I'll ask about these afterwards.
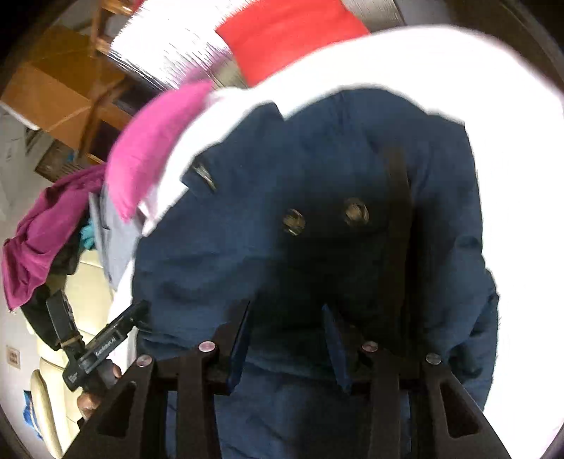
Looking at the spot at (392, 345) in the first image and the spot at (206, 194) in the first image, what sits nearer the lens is the spot at (392, 345) in the first image.
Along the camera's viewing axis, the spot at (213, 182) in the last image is 25.9 cm out.
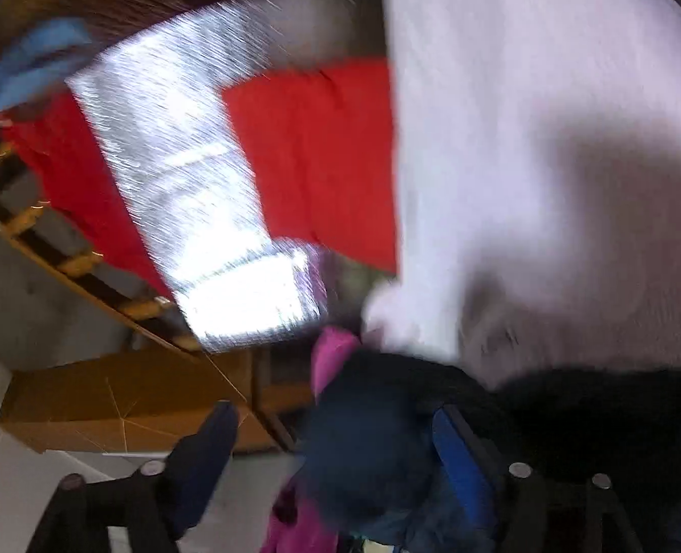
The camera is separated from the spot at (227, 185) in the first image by 24.8 cm.
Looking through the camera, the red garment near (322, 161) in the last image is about 47.9 cm away.
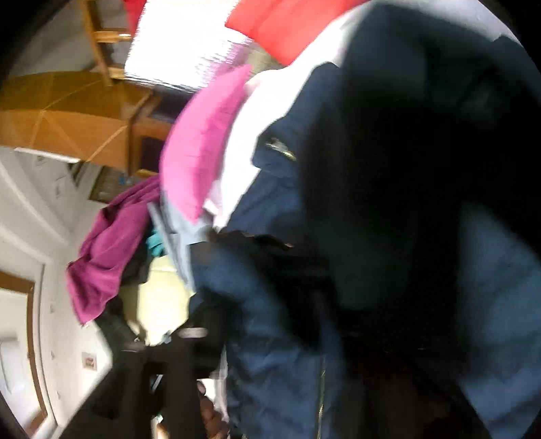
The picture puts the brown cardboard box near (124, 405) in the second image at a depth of 92.2 cm.
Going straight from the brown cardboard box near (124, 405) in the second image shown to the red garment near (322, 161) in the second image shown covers 114.1 cm.
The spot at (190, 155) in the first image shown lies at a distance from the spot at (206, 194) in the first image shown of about 23.5 cm.
